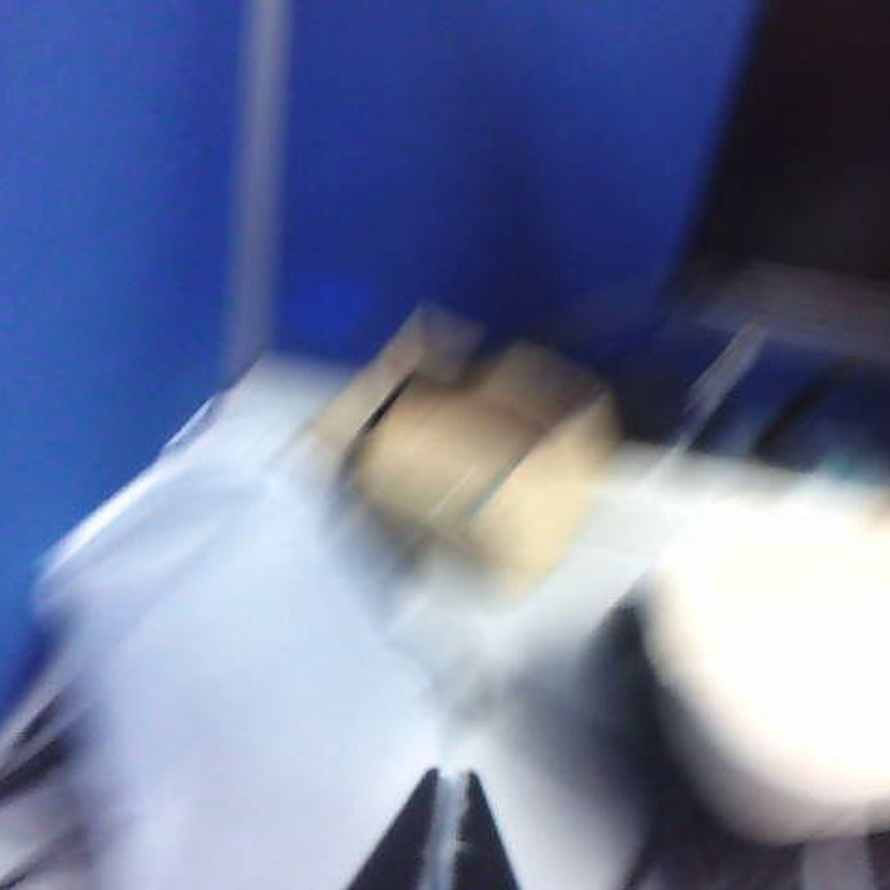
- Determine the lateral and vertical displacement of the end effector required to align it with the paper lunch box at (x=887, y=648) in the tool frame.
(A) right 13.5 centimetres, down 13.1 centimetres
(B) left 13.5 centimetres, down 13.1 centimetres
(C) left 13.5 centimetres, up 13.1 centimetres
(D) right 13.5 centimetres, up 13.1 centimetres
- (A) right 13.5 centimetres, down 13.1 centimetres
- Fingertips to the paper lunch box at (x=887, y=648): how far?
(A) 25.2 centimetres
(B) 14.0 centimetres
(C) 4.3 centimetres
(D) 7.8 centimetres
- (A) 25.2 centimetres
